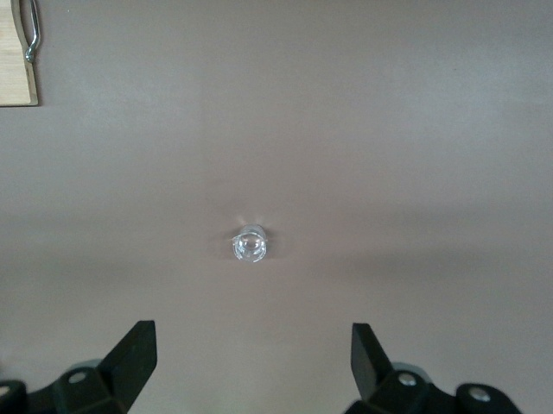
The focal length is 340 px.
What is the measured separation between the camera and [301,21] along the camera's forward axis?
1.594 feet

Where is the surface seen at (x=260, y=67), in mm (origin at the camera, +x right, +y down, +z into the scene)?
(-27, -211, 498)

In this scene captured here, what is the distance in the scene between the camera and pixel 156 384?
0.607 m

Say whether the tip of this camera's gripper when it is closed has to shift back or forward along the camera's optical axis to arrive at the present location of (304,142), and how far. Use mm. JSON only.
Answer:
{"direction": "forward", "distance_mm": 357}

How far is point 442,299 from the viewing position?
574mm

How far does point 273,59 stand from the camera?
1.627 feet

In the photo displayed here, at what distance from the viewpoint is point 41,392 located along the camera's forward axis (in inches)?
4.09

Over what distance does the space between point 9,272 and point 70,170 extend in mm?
213

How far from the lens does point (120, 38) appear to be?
489 mm

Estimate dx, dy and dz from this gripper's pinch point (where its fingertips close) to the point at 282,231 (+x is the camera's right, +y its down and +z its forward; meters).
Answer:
(0.017, -0.022, 0.386)

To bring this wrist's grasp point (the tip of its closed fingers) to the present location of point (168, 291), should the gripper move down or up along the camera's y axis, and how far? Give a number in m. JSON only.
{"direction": "down", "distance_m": 0.082}

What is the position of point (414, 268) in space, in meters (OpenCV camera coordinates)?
(0.229, 0.102, 0.563)

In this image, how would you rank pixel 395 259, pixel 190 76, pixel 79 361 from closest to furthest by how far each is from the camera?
1. pixel 190 76
2. pixel 395 259
3. pixel 79 361

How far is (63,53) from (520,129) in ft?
2.321

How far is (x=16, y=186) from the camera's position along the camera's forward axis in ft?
1.747

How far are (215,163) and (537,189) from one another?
0.520 meters

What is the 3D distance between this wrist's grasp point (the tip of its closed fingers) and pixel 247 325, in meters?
0.446

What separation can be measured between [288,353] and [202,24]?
555 millimetres

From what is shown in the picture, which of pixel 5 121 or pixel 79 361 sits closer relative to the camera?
pixel 5 121

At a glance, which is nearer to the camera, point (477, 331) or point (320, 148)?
point (320, 148)

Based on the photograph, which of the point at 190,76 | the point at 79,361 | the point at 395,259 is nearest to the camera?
the point at 190,76

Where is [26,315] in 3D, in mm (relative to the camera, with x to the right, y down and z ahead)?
(-440, 187, 578)

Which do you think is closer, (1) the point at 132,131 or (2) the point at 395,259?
(1) the point at 132,131

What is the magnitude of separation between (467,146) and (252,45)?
0.367 meters

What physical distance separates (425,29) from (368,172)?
223 mm

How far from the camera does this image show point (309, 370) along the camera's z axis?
60.1 centimetres

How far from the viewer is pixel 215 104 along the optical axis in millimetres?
509
